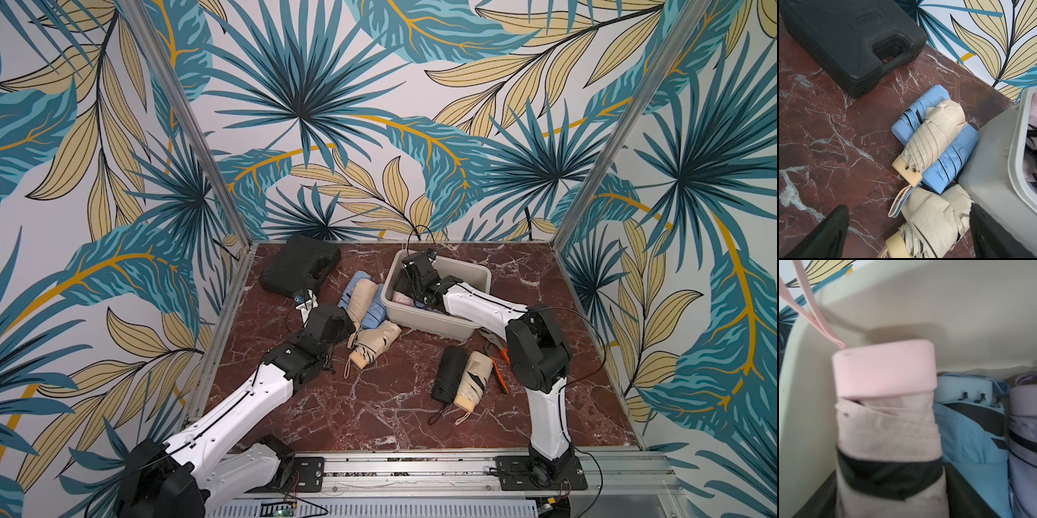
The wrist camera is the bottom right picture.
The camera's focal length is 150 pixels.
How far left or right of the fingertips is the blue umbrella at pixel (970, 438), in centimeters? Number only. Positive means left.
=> -5.8
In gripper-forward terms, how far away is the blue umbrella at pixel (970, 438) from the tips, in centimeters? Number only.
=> 2.2
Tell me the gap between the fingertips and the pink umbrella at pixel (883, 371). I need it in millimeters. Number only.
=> 63
